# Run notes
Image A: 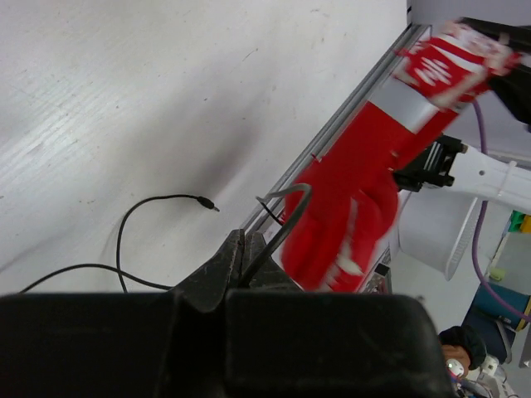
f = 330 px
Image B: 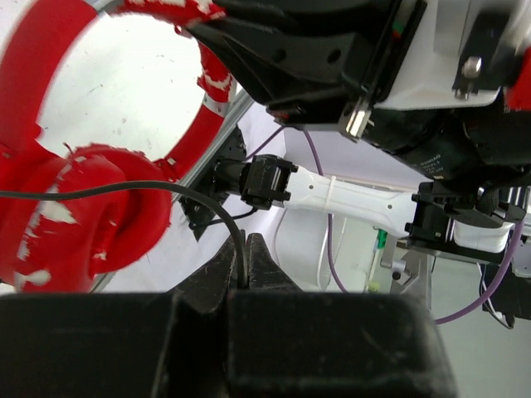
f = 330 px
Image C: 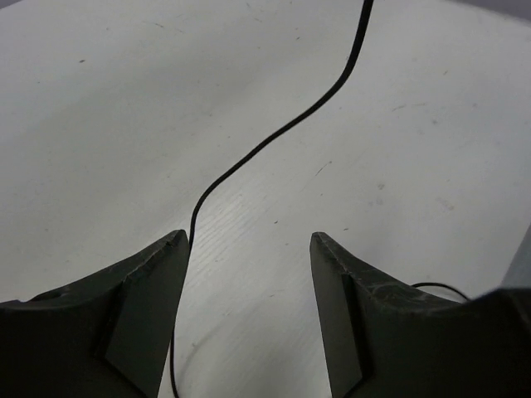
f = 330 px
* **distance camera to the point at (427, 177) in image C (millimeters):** 275
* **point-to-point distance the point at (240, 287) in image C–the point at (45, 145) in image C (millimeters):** 247
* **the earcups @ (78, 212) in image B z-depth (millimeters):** 159
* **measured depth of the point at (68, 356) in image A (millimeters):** 30
